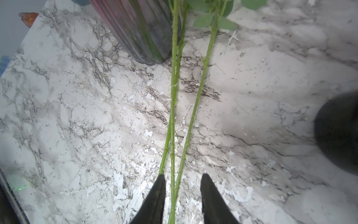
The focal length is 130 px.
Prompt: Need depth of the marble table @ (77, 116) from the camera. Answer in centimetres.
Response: 25.7 cm from the camera.

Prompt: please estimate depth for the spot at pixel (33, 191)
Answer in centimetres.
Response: I'd estimate 25.5 cm.

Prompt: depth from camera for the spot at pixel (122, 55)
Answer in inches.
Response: 9.9 in.

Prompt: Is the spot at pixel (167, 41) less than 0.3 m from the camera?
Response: yep

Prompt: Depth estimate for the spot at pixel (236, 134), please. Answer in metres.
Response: Depth: 0.178 m.

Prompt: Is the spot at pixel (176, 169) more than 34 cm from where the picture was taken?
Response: nope

